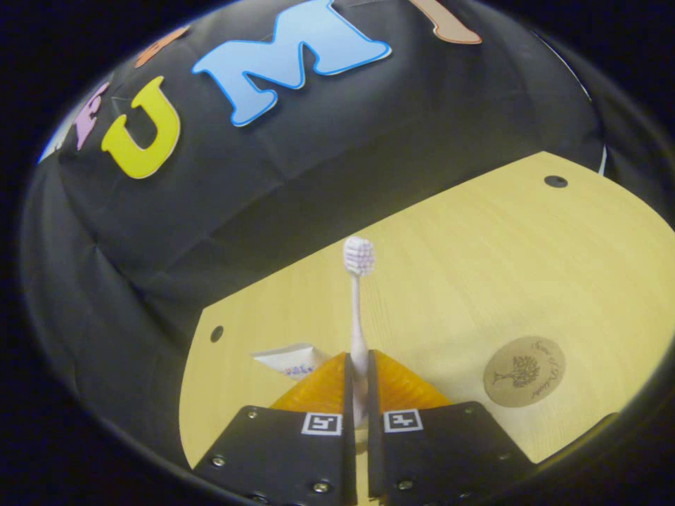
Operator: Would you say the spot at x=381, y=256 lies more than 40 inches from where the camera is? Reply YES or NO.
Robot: NO
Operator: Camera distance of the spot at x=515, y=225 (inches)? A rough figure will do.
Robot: 12
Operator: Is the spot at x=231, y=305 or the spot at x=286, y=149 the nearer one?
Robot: spot at x=286, y=149
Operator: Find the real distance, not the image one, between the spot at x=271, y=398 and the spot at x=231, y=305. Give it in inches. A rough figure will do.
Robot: 15
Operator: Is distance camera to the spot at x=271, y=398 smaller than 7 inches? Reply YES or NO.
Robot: NO
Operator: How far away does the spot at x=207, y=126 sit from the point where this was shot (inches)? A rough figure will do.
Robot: 15
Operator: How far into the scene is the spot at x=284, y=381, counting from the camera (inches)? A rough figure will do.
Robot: 11
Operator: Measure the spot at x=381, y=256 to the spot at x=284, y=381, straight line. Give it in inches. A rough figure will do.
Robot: 11
